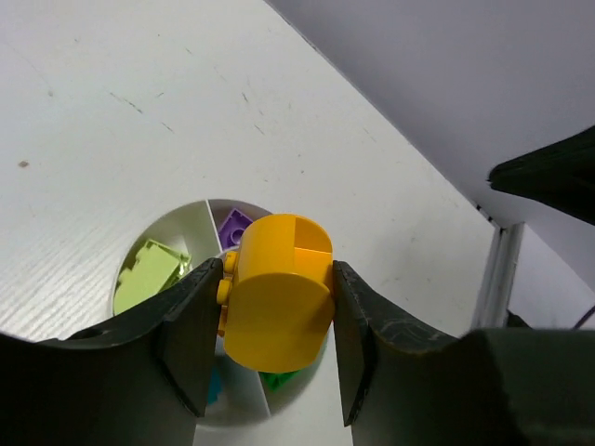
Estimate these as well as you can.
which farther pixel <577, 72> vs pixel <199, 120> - Pixel <577, 72>
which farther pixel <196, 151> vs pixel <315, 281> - Pixel <196, 151>
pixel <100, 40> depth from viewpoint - 36 cm
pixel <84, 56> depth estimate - 35 cm
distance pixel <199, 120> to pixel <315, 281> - 31 cm
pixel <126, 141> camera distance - 34 cm
